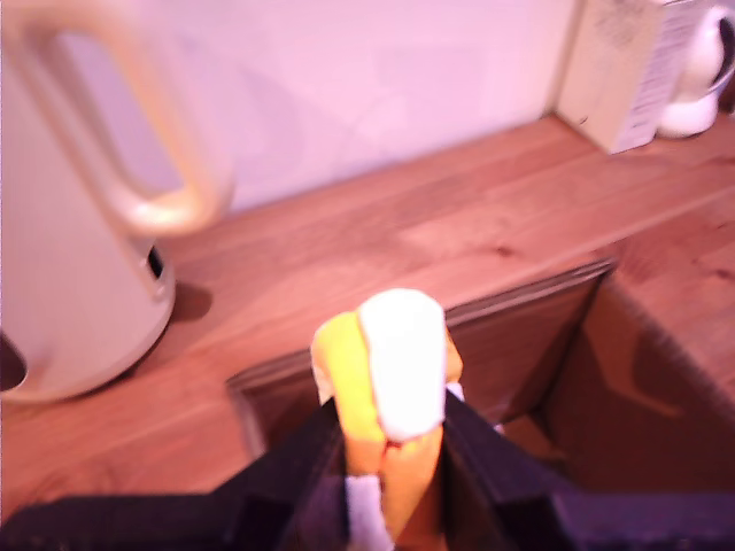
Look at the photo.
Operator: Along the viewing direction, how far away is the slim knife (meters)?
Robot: Can't see any slim knife
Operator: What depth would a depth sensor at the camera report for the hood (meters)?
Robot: No hood in view
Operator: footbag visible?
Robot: Yes
